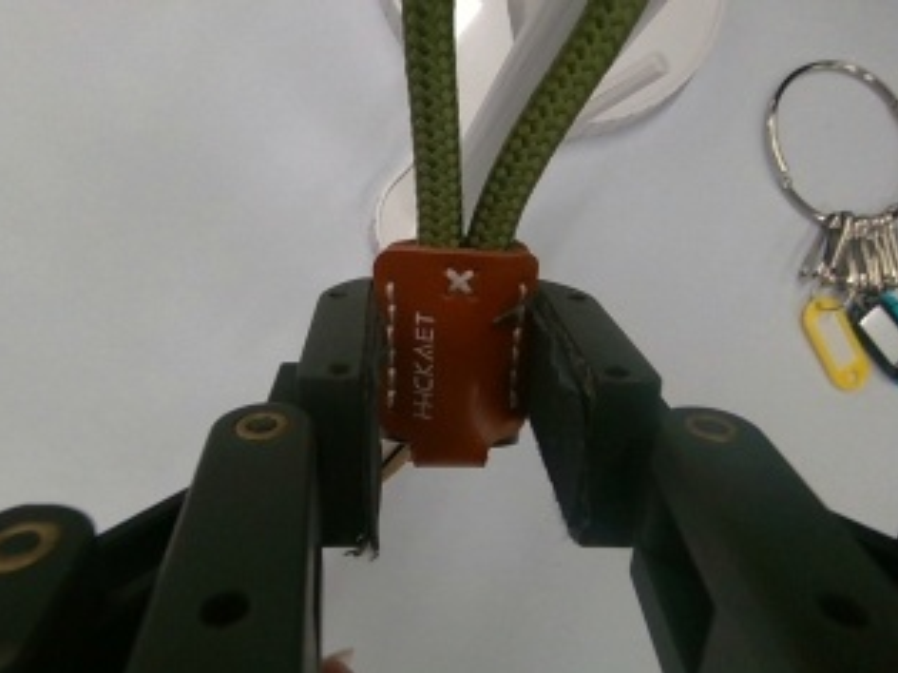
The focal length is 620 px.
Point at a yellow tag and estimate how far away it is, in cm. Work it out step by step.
Pixel: (828, 320)
Endpoints: (814, 297), (856, 388)
Apparent size = √((856 − 814)² + (388 − 297)²) = 100 px
Physical size ≈ 5.0 cm
Depth = focal length × physical size ÷ apparent size = 620 × 5.0 ÷ 100 = 31.0 cm
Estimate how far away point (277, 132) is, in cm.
26.5
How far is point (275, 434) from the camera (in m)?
0.074
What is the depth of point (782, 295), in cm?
29.8
